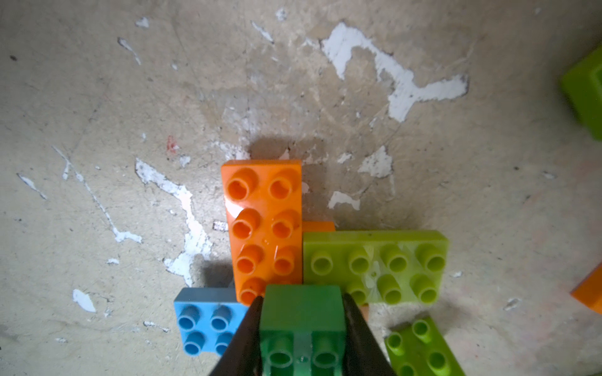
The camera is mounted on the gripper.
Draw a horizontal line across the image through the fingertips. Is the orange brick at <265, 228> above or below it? Above.
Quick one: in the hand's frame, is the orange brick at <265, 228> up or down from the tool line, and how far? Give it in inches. Up by 1.3 in.
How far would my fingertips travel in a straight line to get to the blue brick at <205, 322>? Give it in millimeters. Around 51 mm.
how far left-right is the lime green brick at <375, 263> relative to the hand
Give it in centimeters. Right by 3.2 cm.
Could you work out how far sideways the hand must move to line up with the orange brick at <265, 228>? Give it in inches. Left by 0.6 in.
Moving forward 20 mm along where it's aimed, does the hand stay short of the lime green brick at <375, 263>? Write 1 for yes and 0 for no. 0
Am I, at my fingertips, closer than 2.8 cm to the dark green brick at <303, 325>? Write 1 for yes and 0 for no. 1
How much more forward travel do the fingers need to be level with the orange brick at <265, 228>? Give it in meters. Around 0.009 m.
